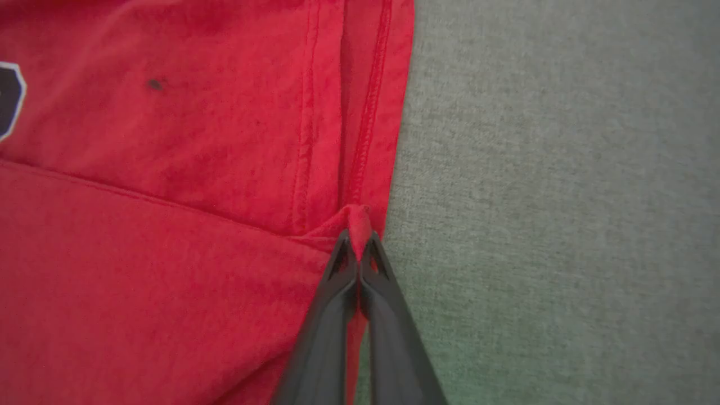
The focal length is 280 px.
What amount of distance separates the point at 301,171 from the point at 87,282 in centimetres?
8.5

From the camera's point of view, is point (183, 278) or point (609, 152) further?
point (609, 152)

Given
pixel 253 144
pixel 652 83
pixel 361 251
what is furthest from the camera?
pixel 652 83

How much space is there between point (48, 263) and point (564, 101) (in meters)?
0.230

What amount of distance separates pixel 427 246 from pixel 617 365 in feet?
0.288

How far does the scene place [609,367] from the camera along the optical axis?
0.339 feet

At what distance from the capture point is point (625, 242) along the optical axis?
11.6 cm

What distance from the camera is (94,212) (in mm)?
99

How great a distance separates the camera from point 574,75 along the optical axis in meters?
0.141

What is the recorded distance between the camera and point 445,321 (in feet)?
0.341

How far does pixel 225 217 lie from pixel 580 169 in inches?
6.04

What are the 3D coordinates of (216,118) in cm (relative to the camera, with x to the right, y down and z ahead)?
(-5.8, -3.4, 11.4)

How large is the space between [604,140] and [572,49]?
5.7 centimetres

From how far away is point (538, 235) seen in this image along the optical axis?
0.114 meters

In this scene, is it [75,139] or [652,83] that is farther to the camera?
[652,83]

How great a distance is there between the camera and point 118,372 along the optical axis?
0.288 ft

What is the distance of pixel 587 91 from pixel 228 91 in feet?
0.572

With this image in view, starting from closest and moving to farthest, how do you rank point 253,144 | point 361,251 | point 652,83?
point 361,251
point 253,144
point 652,83

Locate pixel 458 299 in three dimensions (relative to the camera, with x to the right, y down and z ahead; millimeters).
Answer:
(38, 38, 106)

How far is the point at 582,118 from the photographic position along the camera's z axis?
13.3cm

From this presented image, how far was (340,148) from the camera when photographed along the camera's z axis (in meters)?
0.115

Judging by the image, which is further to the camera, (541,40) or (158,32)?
(541,40)

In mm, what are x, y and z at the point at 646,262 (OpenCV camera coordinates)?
(124, 27, 114)
